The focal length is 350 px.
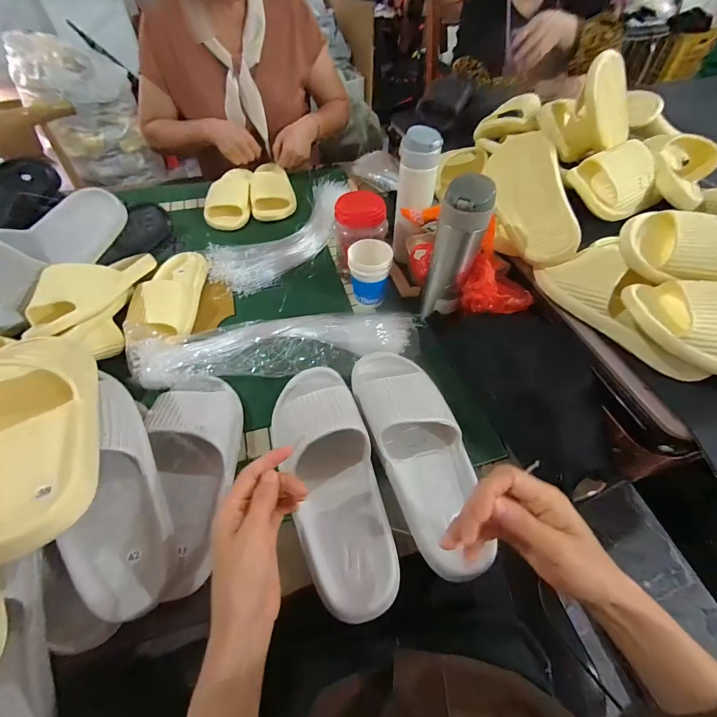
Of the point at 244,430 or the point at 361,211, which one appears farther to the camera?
the point at 361,211

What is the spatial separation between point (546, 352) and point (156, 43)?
41.86 inches

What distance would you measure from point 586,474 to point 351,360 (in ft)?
1.113

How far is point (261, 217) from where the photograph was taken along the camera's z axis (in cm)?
81.6

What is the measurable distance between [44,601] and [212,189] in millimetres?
825

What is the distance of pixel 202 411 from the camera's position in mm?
436

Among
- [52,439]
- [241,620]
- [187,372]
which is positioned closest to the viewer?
[241,620]

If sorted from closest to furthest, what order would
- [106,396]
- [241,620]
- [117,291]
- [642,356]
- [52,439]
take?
[241,620], [52,439], [106,396], [642,356], [117,291]

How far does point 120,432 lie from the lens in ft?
1.143

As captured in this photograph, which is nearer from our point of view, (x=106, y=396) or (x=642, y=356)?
(x=106, y=396)

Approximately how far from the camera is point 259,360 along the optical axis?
52.8 cm

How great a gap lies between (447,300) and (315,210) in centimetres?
46.3

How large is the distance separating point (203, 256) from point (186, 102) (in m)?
0.525

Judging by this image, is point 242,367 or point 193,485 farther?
point 242,367

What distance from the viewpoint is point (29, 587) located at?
31.2cm

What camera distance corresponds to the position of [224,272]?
0.653m

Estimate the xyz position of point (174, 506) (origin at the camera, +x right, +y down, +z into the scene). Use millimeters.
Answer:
(-208, 167, 394)

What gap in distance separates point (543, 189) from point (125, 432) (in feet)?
2.047

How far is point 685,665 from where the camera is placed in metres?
0.245

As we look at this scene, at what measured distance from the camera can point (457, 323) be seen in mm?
553

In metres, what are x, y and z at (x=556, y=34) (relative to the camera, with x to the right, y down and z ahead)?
(0.472, -0.772, 0.831)

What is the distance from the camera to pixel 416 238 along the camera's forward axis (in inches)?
25.49

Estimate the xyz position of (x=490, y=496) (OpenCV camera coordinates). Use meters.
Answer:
(0.097, 0.101, 0.254)
